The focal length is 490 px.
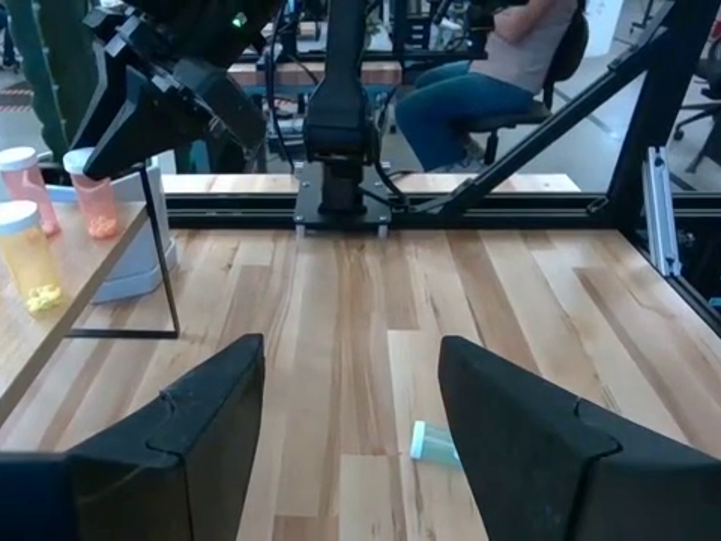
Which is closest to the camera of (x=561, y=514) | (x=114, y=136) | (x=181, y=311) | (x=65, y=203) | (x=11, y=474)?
(x=11, y=474)

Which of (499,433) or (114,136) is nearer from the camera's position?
(499,433)

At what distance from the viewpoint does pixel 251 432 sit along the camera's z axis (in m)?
0.088

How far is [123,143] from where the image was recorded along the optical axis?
309mm

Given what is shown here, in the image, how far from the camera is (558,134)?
0.586 meters

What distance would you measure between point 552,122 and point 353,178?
23.9 centimetres

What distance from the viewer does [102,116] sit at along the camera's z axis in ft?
1.081

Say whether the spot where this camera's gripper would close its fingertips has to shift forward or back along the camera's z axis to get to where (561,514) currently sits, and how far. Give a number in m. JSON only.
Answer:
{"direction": "back", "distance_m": 0.042}

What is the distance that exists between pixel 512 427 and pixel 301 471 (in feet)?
1.004

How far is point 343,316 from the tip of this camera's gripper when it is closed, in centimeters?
39.2

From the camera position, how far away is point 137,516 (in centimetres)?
4.1

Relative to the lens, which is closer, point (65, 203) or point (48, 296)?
point (48, 296)

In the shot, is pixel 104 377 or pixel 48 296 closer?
pixel 48 296

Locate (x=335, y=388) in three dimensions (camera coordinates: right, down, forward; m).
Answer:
(-0.022, 0.101, 0.418)

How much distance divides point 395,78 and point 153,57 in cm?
136.5

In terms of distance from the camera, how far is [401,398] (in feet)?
1.350

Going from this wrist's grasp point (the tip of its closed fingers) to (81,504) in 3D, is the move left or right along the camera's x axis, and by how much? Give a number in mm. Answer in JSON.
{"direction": "left", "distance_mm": 20}

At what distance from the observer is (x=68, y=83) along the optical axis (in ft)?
1.317

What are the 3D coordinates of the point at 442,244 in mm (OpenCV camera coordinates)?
(101, -33, 625)

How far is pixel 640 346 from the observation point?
47.7cm

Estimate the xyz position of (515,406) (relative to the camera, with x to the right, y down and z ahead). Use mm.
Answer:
(24, 21, 77)

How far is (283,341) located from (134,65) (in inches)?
10.53

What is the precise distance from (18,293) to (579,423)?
0.317 m

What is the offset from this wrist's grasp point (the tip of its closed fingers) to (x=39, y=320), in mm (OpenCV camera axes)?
(-182, 9, 149)

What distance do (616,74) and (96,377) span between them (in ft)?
2.031

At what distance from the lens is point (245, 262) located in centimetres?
58.0

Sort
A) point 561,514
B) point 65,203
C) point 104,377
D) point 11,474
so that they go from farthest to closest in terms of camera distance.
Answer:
point 104,377, point 65,203, point 561,514, point 11,474
